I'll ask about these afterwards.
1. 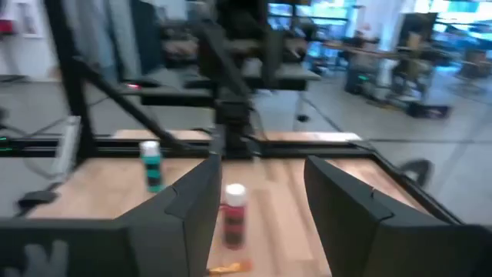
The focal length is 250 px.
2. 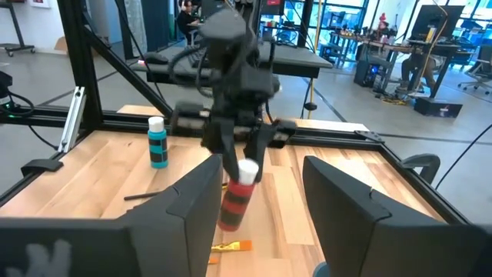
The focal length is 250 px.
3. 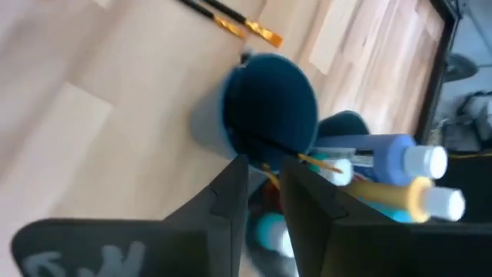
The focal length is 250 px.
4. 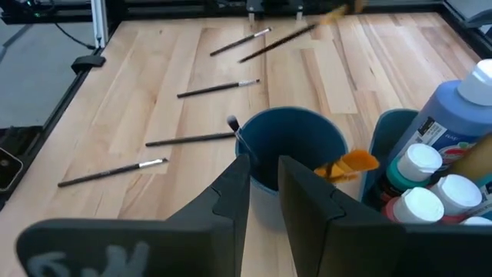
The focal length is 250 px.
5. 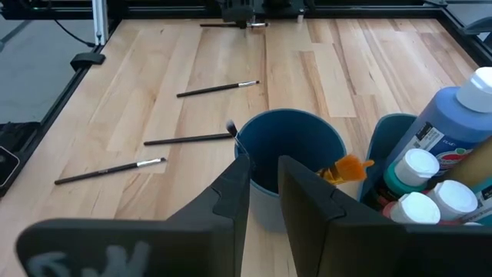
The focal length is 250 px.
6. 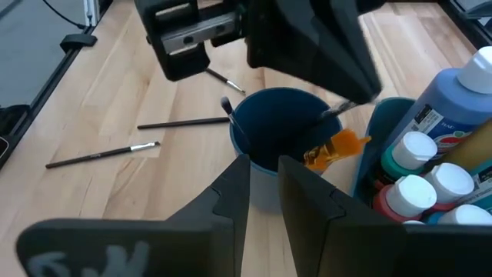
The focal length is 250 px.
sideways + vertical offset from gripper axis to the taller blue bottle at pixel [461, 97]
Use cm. right by 15.3 centimeters, then up by 2.1 centimeters
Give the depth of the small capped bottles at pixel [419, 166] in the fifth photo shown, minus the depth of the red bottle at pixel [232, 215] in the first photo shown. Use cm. -13.9 centimeters
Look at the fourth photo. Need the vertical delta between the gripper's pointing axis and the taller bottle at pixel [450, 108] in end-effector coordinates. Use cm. up by 1.2 centimeters
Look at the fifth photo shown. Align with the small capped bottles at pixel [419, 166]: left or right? right
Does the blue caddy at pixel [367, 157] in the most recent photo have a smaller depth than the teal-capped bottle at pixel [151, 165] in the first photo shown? yes
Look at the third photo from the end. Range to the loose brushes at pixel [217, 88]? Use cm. 41.9 centimeters
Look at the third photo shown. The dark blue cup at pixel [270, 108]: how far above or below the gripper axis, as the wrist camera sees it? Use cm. up by 0.2 centimeters
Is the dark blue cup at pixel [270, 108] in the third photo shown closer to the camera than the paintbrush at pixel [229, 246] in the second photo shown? yes
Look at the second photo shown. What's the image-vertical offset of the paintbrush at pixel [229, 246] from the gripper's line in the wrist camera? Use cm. down by 20.0 centimeters
